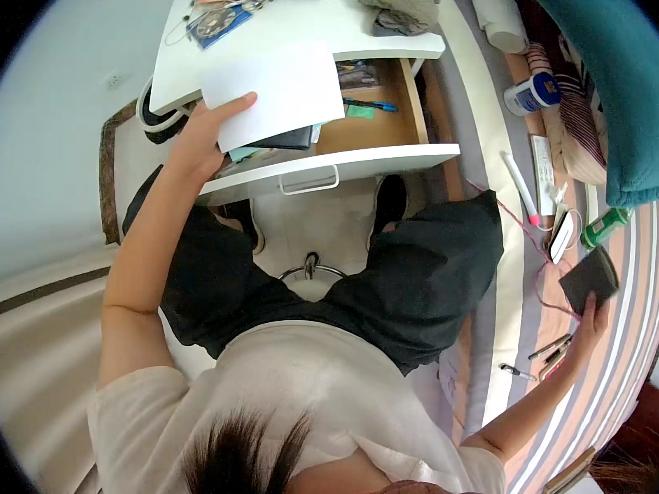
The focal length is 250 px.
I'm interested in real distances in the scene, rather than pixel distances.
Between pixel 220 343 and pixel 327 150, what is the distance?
388mm

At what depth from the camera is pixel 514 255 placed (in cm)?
34.0

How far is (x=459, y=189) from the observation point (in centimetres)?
38.9

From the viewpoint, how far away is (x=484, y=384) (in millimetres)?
390

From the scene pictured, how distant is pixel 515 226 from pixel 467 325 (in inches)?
8.35

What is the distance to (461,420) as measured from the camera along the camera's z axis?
0.46 m

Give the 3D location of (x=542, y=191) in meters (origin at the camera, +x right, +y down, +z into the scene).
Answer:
(0.363, -0.101, 0.311)

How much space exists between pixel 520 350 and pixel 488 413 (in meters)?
0.17

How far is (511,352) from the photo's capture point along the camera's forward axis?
0.37m

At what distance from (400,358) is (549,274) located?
32.8 cm

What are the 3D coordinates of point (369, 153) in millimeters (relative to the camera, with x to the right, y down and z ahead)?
(50, -122, 308)

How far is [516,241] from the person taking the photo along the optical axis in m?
0.34

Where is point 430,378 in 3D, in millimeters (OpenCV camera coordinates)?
(380, 498, 809)

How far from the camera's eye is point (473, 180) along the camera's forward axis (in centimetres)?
34.7

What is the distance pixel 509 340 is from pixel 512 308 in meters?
0.07

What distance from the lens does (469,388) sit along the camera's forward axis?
16.39 inches

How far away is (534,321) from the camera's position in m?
0.36
